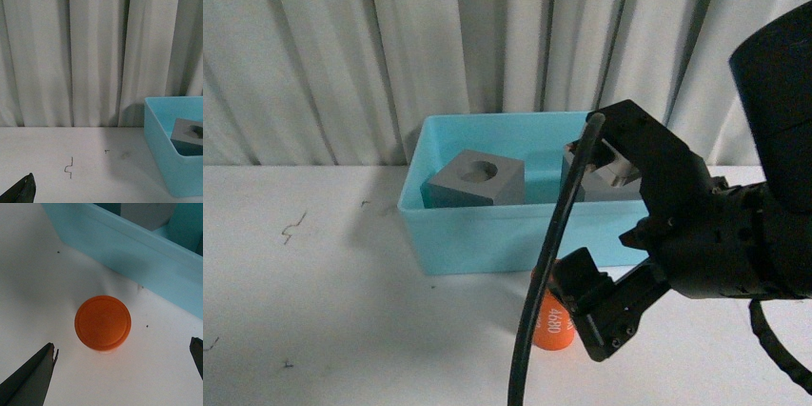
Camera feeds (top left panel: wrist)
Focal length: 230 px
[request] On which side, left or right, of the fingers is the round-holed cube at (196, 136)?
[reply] right
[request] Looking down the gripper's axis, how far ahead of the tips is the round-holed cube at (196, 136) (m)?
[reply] 0.327
